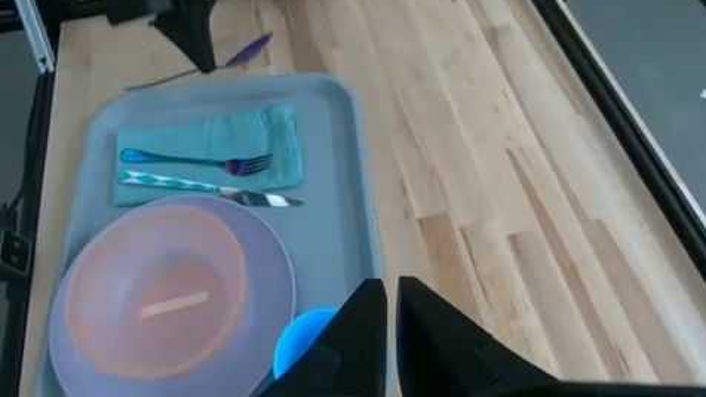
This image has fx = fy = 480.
Q: From this vantage point, how far off is the fork in cm?
A: 59.3
Q: The spot at pixel (200, 138) and the spot at pixel (57, 144): distance in cm?
A: 20.3
Q: Where in the image can you see a knife?
A: (246, 197)
Q: Which lies at a shorter distance from the camera: the spot at pixel (101, 388) or the spoon?
A: spot at pixel (101, 388)
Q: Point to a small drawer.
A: No small drawer visible
